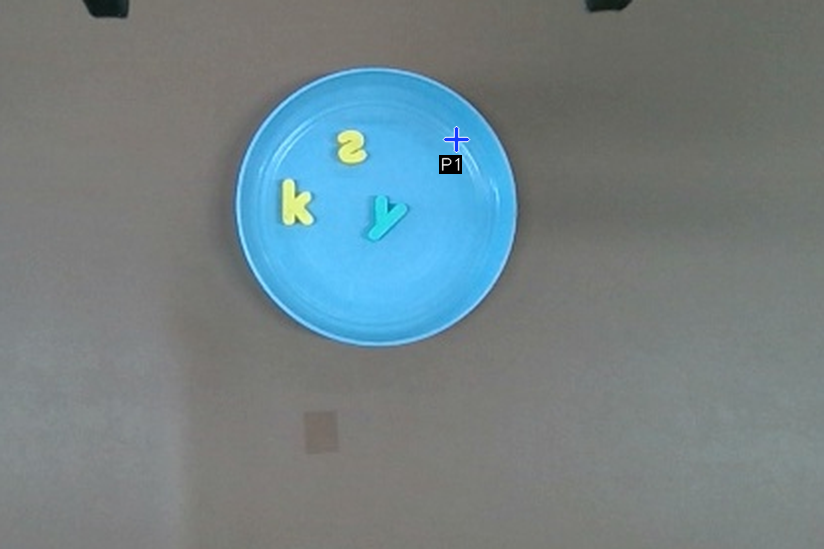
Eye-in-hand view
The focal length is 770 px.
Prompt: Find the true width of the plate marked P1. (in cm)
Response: ~20.1cm

